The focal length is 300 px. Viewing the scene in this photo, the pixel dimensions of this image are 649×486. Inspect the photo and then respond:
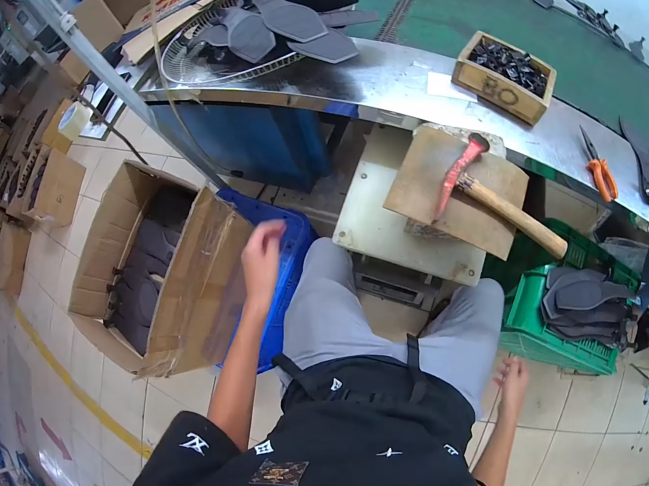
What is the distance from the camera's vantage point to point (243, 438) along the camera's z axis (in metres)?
0.364

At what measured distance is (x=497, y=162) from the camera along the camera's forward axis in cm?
38.6

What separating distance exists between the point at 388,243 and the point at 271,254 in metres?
0.206

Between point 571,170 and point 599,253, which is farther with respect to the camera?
point 599,253

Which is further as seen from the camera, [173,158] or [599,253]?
[173,158]

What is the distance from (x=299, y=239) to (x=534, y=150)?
0.729 meters

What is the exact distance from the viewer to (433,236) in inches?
19.98

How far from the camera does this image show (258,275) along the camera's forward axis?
46.8 cm

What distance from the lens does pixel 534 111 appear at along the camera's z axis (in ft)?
1.295

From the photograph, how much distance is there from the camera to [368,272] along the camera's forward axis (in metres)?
1.065

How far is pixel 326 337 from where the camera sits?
0.518 meters

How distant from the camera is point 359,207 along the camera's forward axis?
21.95 inches

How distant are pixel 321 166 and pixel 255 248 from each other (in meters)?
0.676

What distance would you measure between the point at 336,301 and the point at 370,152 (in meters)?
0.305

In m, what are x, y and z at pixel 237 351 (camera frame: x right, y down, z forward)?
(-0.134, 0.157, 0.414)

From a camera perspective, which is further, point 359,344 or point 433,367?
point 359,344

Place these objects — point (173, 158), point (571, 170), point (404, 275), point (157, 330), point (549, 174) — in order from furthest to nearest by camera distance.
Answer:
point (173, 158) → point (404, 275) → point (549, 174) → point (157, 330) → point (571, 170)

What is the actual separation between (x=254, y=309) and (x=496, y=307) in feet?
1.680

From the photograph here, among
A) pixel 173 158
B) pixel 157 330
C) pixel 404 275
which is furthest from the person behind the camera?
pixel 173 158

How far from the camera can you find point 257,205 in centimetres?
102.9

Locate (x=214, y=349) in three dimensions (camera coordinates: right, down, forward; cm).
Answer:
(-33.4, 30.2, 80.7)

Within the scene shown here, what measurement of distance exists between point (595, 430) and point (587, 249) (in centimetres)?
116.4

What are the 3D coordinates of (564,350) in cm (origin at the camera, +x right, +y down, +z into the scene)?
(56.6, 25.0, 51.2)
